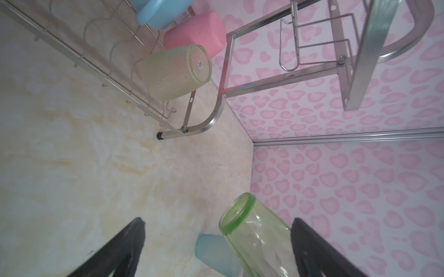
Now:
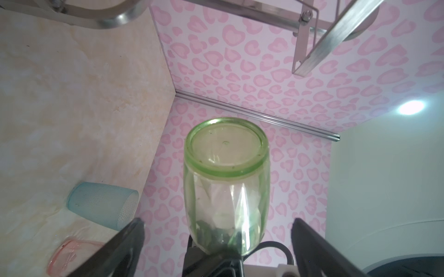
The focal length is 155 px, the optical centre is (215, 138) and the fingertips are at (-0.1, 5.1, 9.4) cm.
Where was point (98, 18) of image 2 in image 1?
[201, 128]
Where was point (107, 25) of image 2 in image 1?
[205, 129]
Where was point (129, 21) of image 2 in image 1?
[216, 120]
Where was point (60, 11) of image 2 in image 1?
[185, 132]
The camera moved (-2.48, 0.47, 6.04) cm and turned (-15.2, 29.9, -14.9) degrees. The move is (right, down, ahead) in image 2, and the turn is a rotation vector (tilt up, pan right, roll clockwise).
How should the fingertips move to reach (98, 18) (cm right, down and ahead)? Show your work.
Same point in image 1: (201, 128)
Lens distortion: small, but non-square pixels can throw off triangulation
Depth by eye ≈ 15.6 cm
Right of the camera ≈ -11.8 cm
Down from the camera ≈ -11.3 cm
From the fingertips = (right, down, depth) − fingertips = (-11.8, -11.3, 15.6) − (-0.1, 5.1, 9.4) = (-11.7, -16.4, 6.2) cm
Between the fingers? no
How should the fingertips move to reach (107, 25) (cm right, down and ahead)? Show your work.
Same point in image 1: (205, 129)
Lens distortion: small, but non-square pixels can throw off triangulation
Depth by eye ≈ 16.1 cm
Right of the camera ≈ -11.3 cm
Down from the camera ≈ -11.0 cm
From the fingertips = (right, down, depth) − fingertips = (-11.3, -11.0, 16.1) − (-0.1, 5.1, 9.4) = (-11.2, -16.1, 6.7) cm
Between the fingers? no
